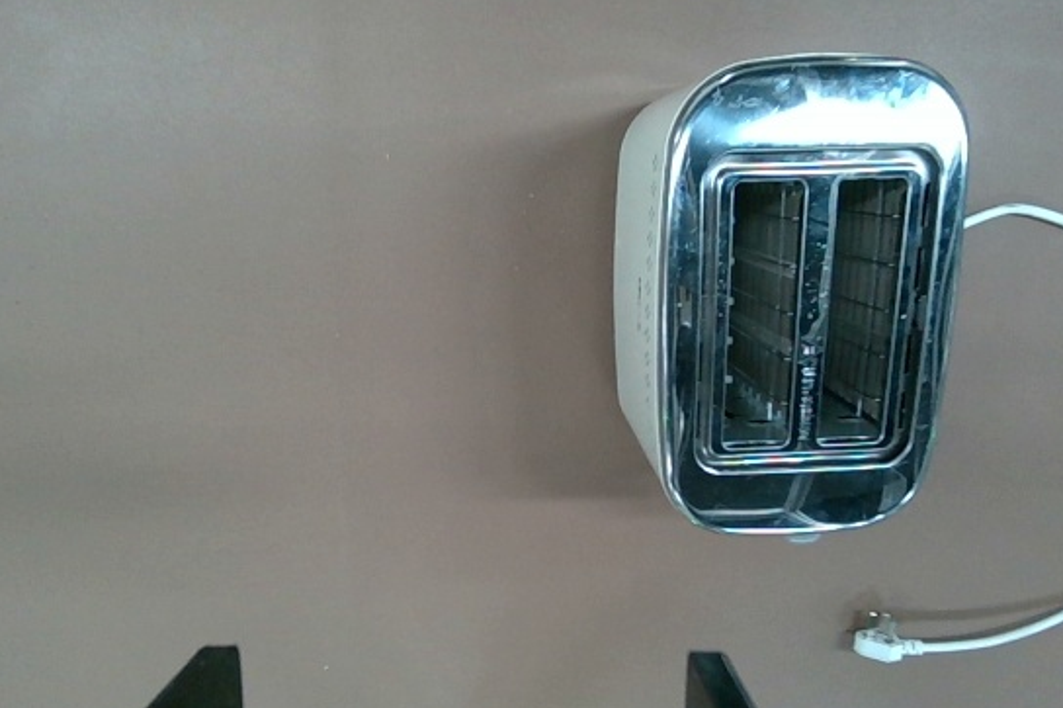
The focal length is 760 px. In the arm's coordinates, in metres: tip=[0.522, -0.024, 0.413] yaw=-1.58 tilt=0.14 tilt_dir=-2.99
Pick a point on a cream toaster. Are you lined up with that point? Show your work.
Cream toaster: pixel (798, 311)
Where the gripper would land: (487, 333)
Offset right in the picture ≈ 0.169 m
Offset up in the picture ≈ 0.038 m
Picture right, in the arm's axes = (cos(yaw), sin(yaw)) = (cos(-1.58), sin(-1.58)) = (-0.009, -1.000)
Picture up, in the arm's axes = (-sin(yaw), cos(yaw)) = (1.000, -0.009)
Move = offset right × picture right + offset up × picture up = 0.169 × (-0.009, -1.000) + 0.038 × (1.000, -0.009) = (0.036, -0.169) m
Goal = tip + move = (0.522, -0.024) + (0.036, -0.169) = (0.558, -0.193) m
Length of the move = √(0.036² + (-0.169)²) = 0.173 m
Lined up (within 0.02 m)? 0.173 ≥ 0.02, so no
